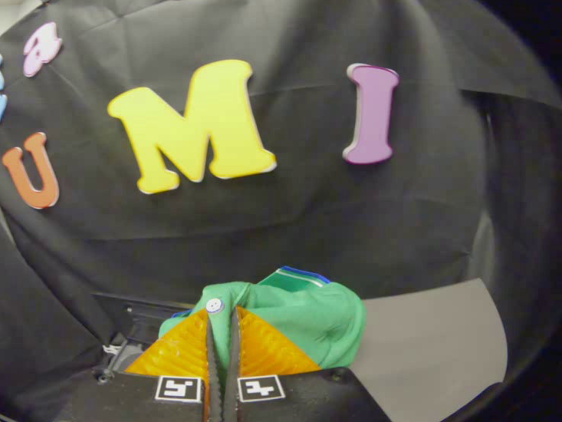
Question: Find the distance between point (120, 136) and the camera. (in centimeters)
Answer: The depth is 49.6 centimeters.

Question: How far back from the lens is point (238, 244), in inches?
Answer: It's roughly 26.8 inches from the lens.

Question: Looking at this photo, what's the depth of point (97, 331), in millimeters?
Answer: Roughly 925 millimeters.

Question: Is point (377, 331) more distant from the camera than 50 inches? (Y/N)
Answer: N

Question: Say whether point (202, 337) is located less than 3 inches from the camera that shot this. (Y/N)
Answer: N

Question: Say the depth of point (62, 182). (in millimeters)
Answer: Roughly 542 millimeters from the viewpoint.

